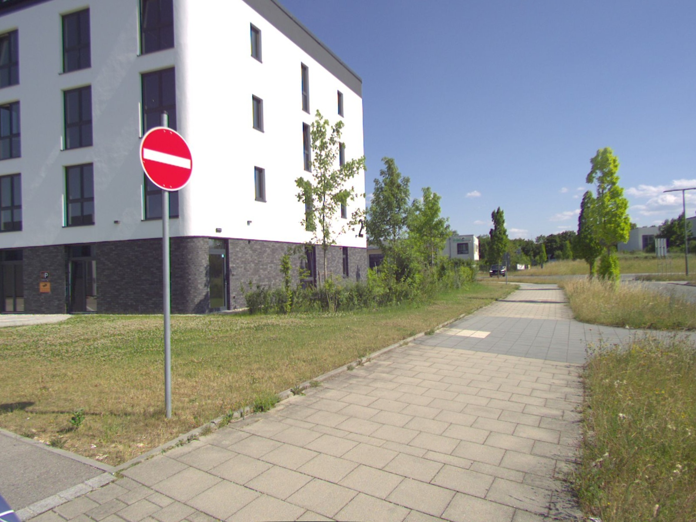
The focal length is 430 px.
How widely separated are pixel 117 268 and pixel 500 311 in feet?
47.1

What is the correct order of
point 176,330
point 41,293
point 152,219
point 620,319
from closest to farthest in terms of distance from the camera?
point 176,330 < point 620,319 < point 152,219 < point 41,293

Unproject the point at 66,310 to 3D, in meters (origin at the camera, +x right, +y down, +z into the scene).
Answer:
(-11.85, 2.03, 17.39)

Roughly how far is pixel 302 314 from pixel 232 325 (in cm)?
260

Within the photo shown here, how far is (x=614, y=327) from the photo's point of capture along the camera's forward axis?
10.8m

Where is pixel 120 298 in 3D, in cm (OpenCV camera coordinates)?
(-899, 145, 1648)

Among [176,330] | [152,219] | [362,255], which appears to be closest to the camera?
[176,330]

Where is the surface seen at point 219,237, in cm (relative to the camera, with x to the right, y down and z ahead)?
(-505, -91, 1676)

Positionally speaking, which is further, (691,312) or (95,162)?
(95,162)

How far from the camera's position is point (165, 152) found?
4084 mm

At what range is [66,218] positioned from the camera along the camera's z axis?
691 inches

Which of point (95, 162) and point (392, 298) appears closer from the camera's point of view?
point (392, 298)

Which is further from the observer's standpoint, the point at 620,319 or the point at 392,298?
the point at 392,298

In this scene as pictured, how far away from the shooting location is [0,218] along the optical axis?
1869cm

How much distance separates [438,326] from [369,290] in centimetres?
432

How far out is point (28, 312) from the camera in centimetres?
1781

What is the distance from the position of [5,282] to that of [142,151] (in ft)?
67.2

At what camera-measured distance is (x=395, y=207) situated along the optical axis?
21.3m

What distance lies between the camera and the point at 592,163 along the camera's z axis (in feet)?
60.5

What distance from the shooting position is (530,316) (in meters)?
13.0

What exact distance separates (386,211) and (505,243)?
30.4 m

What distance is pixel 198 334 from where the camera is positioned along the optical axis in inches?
389

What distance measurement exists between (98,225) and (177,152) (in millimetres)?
15178
